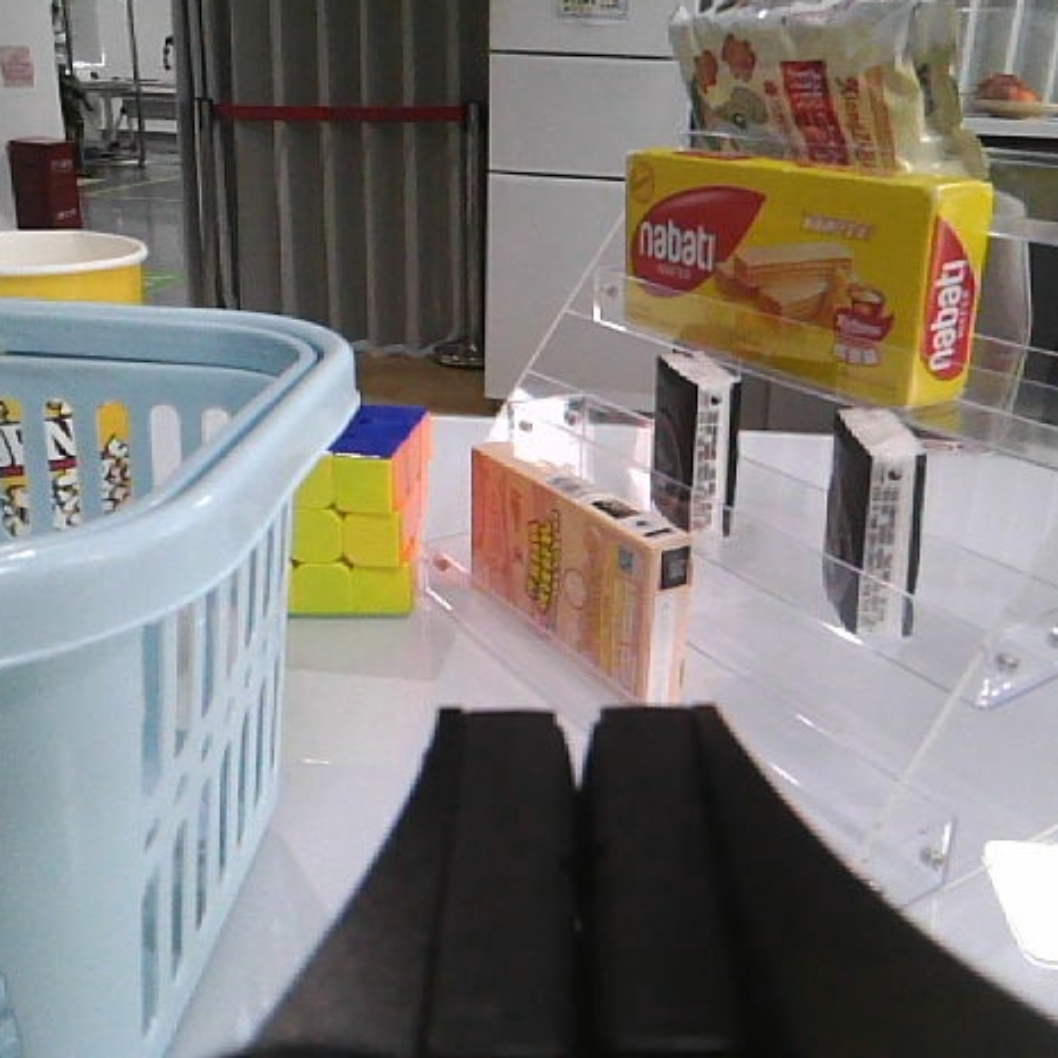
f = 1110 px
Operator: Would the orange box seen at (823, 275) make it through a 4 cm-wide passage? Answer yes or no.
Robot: no
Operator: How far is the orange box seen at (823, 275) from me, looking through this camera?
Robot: 479 mm, roughly.
